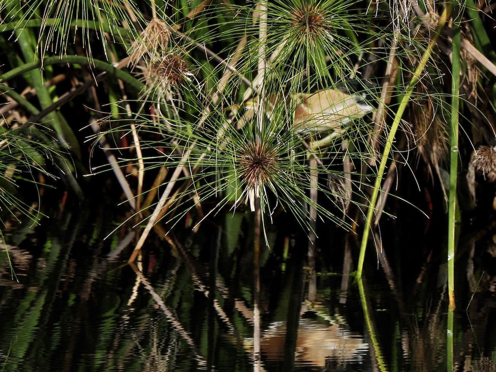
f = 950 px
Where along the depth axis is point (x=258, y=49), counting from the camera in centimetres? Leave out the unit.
193
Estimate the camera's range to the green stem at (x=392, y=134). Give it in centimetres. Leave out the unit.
190
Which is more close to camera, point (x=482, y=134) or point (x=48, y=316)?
point (x=48, y=316)
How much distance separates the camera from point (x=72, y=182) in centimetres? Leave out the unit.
270
